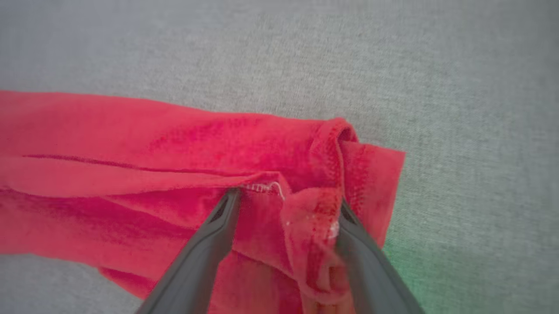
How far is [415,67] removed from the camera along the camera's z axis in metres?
0.140

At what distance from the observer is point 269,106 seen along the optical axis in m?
0.141

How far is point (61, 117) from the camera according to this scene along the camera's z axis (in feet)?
0.479

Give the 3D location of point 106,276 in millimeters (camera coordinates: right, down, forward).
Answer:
(-96, 66, 117)

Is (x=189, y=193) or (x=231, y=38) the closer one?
(x=189, y=193)

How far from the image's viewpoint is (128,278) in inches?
4.51

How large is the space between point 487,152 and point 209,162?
6.11 inches

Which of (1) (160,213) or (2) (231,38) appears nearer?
(1) (160,213)

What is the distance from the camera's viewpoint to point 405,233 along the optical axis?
0.109 meters

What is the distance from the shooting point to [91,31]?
0.199m

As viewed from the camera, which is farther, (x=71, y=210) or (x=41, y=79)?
(x=41, y=79)

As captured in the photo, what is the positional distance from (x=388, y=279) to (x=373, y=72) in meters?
0.125

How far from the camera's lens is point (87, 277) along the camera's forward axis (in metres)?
0.125

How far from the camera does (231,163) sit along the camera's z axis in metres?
0.119

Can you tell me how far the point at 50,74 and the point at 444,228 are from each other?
1.052ft

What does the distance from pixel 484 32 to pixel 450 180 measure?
0.397ft

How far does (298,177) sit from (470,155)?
0.098 meters

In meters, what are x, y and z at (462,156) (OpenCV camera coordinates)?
(0.101, -0.001, 0.117)

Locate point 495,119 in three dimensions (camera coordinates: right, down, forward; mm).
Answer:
(127, -23, 123)

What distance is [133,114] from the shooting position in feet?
0.454

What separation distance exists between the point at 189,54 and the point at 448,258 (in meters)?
0.210
